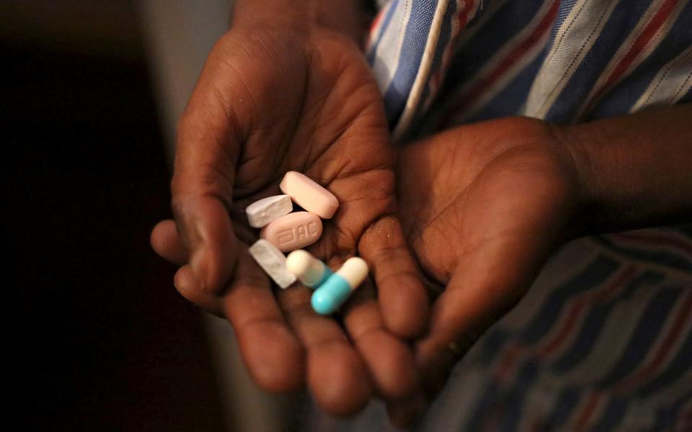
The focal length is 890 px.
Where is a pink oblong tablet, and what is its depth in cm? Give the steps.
Pixel: (293, 231)
Edge pixels: (259, 236), (321, 225)
Apparent size = √((321 − 259)² + (236 − 225)²) = 63 px
Real size ≈ 1.8 cm
Distance from the camera = focal length × real size ÷ apparent size = 890 × 1.8 ÷ 63 = 25.4 cm
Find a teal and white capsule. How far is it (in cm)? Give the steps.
Pixel: (339, 286)
Edge pixels: (315, 311), (364, 260)
Apparent size = √((364 − 315)² + (311 − 260)²) = 71 px
Real size ≈ 1.9 cm
Distance from the camera = focal length × real size ÷ apparent size = 890 × 1.9 ÷ 71 = 23.8 cm
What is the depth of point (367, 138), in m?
0.28
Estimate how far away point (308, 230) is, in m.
0.26
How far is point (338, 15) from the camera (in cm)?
30.8
